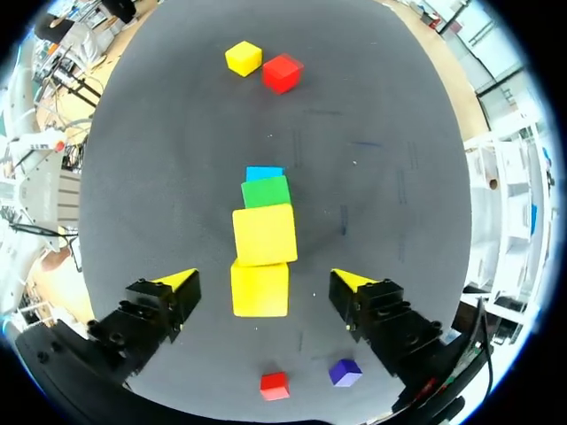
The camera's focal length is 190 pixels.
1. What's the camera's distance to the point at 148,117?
Around 0.183 metres.
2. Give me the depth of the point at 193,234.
The camera is 0.179 metres from the point at 193,234.
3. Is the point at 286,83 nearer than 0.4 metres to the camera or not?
Yep.
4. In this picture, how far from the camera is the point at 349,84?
It's about 0.188 metres away.
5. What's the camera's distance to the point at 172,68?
That's 0.186 metres.
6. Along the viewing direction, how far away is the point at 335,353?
About 0.175 metres from the camera.
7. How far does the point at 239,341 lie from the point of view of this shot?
Looks like 0.174 metres.
